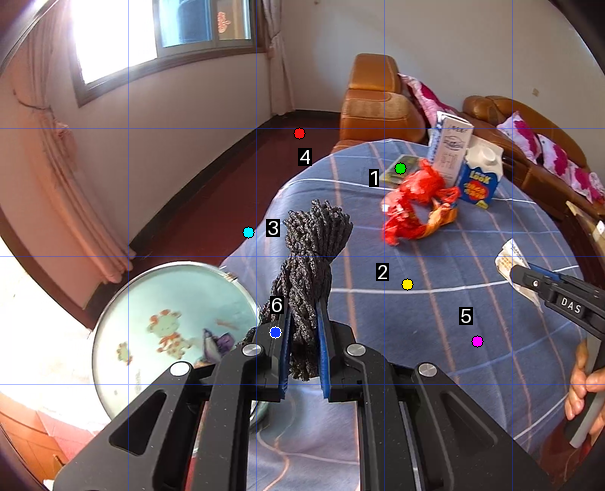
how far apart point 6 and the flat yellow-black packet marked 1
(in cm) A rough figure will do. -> 37 cm
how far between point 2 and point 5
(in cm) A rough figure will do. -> 10 cm
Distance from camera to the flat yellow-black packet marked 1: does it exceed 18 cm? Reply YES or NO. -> YES
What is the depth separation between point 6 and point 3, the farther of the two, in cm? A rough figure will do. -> 111 cm
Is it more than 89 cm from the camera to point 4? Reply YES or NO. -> YES
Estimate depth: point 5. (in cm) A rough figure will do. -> 17 cm
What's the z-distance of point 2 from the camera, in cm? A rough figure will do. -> 23 cm
